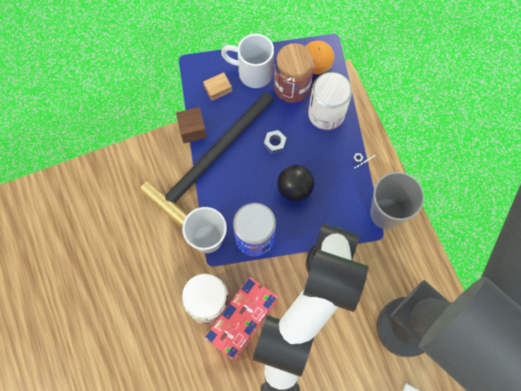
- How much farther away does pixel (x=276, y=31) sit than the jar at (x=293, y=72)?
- roughly 0.89 meters
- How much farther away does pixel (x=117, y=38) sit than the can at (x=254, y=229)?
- roughly 0.96 meters
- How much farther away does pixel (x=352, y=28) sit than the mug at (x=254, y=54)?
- roughly 0.77 meters
